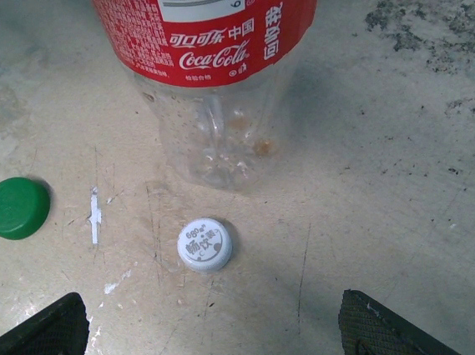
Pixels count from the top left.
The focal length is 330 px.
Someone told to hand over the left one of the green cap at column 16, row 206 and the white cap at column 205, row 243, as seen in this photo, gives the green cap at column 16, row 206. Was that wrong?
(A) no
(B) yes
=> A
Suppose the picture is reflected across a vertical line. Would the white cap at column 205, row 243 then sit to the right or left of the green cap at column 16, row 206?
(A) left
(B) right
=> A
